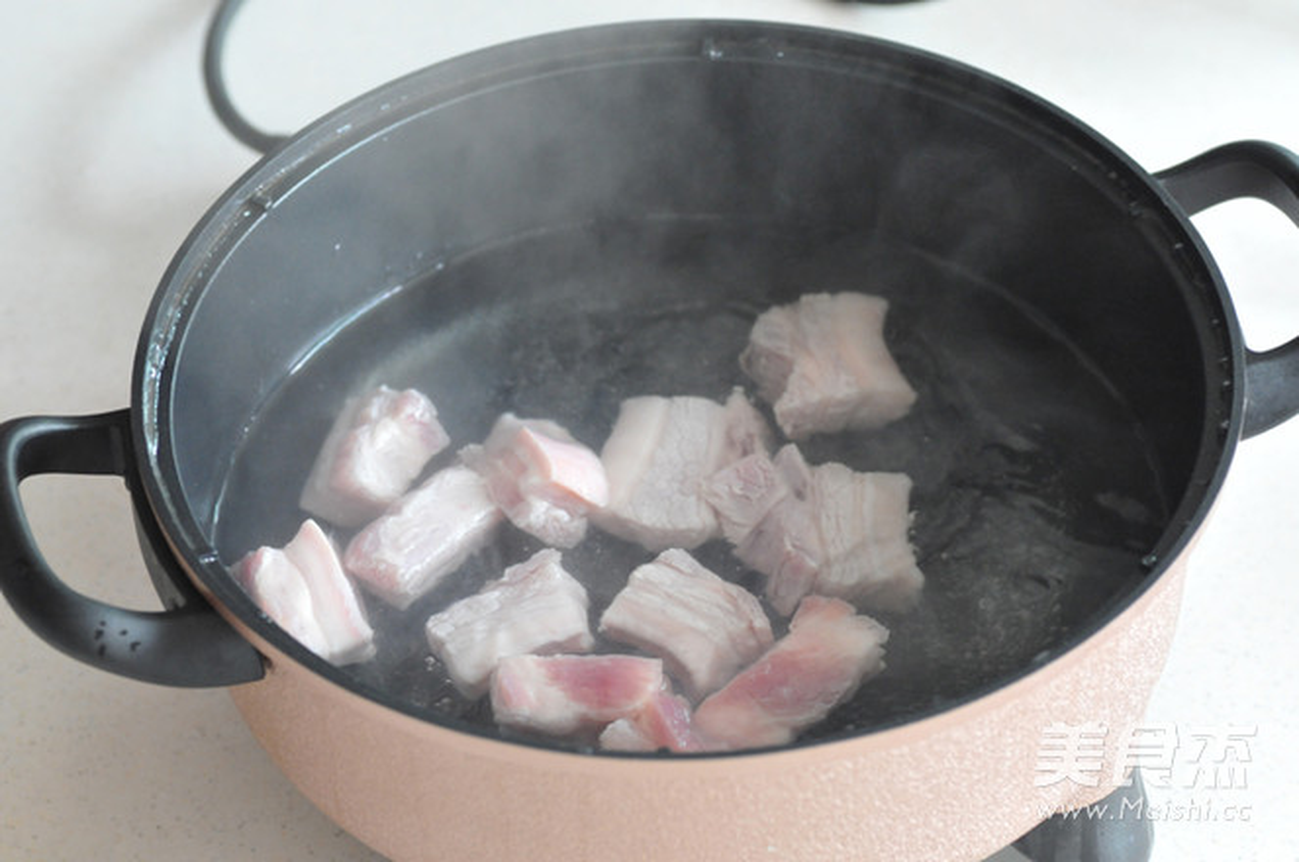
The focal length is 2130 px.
- From where this photo was taken, how far away is the raw pork chunk located at (819, 529)? In mm, please.
- 486 mm
- What's the length of the vector from the raw pork chunk located at (819, 529) to the pot rim located at (641, 51)? In mm, please.
- 139 mm
- How far from the camera would you say the pot rim is? In mm, please.
- 545 mm
- What's the camera's distance to the point at (982, 578)? In mm, please.
- 487 mm
- i need the depth for the point at (488, 147)
In mm, please.
- 555 mm
- What's the distance from my viewpoint to the point at (1047, 185)? In mm, please.
- 526 mm
- What's the distance from my viewpoint to the point at (30, 357)? In mm, please.
- 600 mm
